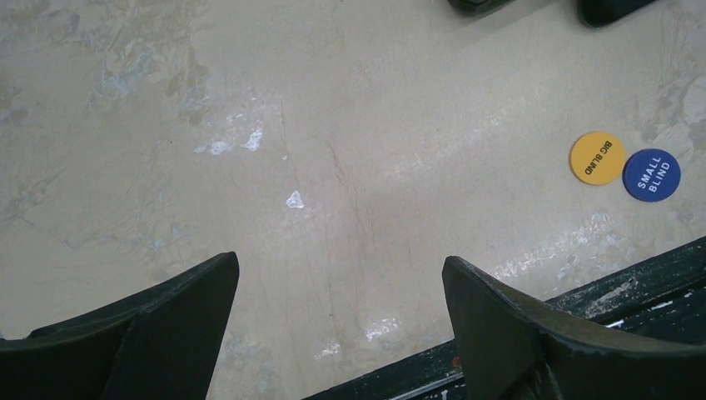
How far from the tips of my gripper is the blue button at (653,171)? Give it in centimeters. 32.6cm
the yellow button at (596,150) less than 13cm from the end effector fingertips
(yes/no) No
